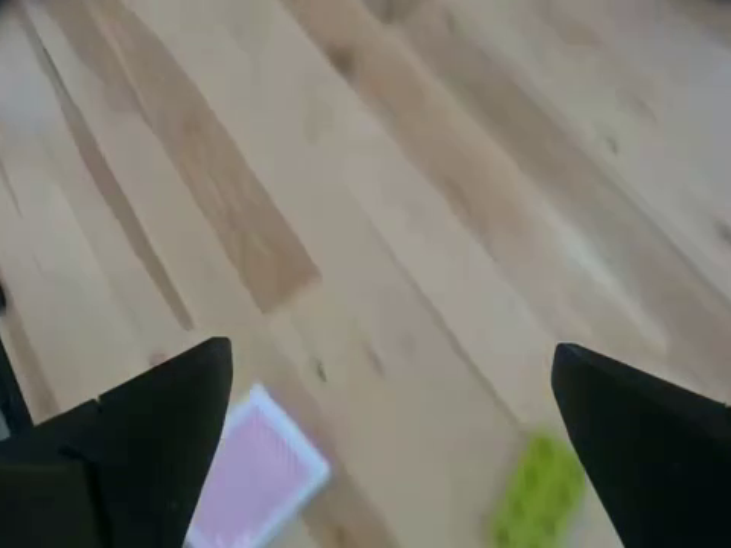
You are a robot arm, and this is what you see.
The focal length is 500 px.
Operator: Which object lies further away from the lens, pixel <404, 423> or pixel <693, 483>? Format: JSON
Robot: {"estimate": "pixel <404, 423>"}
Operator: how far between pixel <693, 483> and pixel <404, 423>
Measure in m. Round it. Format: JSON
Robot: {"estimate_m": 0.22}
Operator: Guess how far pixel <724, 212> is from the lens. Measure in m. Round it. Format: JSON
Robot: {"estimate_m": 0.26}
